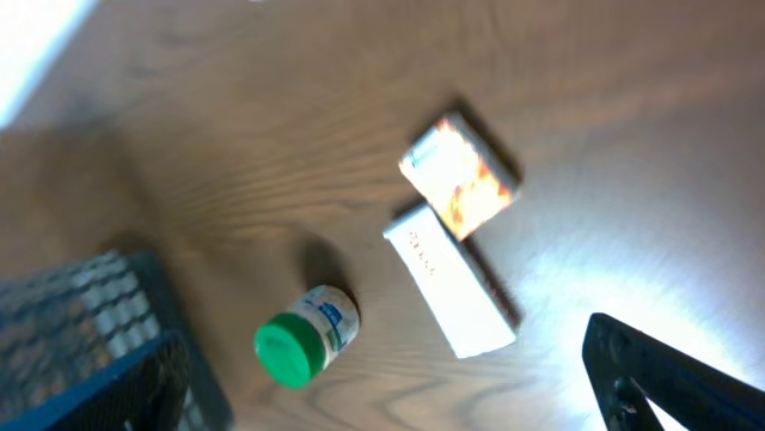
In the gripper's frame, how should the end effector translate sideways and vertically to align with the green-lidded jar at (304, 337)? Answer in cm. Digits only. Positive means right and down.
(-6.7, 16.7)
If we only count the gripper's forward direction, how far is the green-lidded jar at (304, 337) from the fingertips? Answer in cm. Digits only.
19.1
